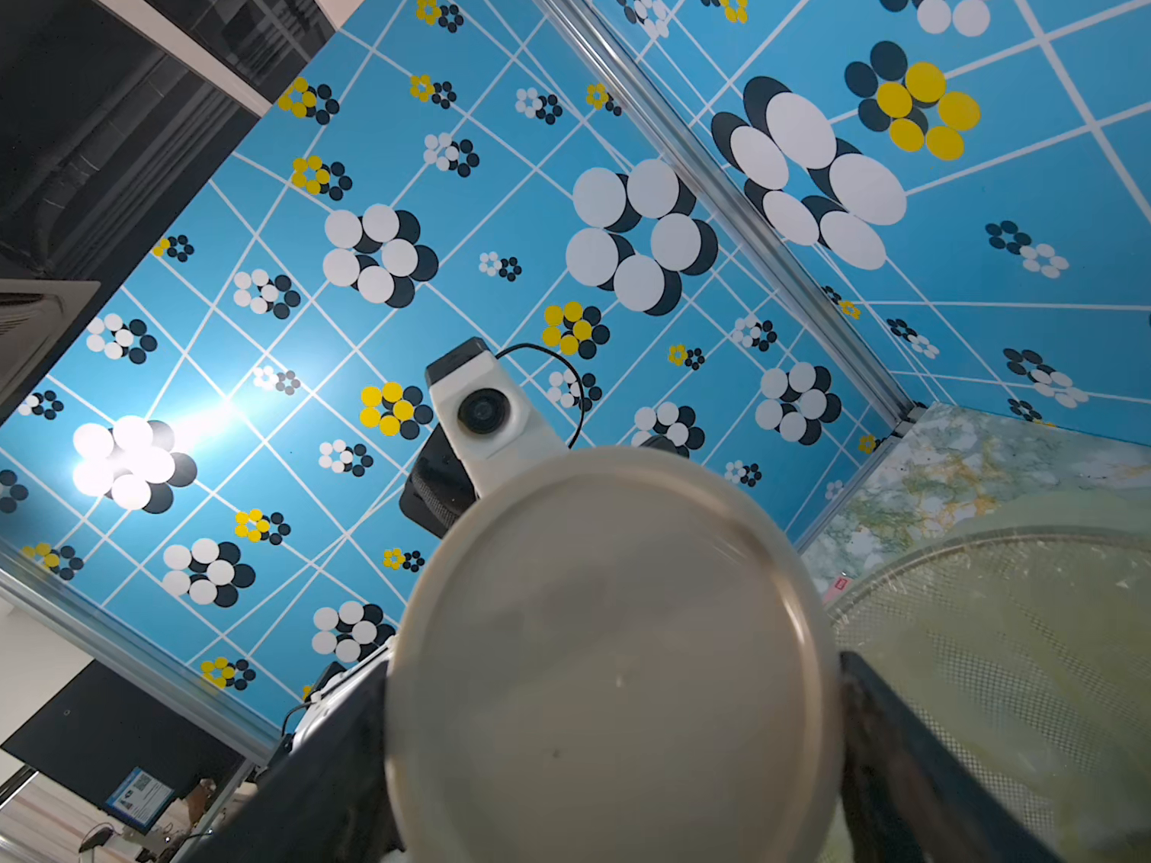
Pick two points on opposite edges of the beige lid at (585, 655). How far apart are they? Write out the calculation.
Physical size ≈ 7.1 cm
Endpoints: (394, 655), (835, 655)
Size in the image = 835 - 394 = 441 px
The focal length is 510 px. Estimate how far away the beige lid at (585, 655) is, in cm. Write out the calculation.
Depth = focal length * physical size / size in the image = 510 * 7.1 / 441 = 8.2 cm
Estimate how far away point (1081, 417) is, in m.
0.551
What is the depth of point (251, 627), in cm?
79.0
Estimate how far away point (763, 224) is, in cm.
75.6
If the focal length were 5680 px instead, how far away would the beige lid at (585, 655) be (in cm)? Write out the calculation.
Depth = focal length * physical size / size in the image = 5680 * 7.1 / 441 = 91.4 cm
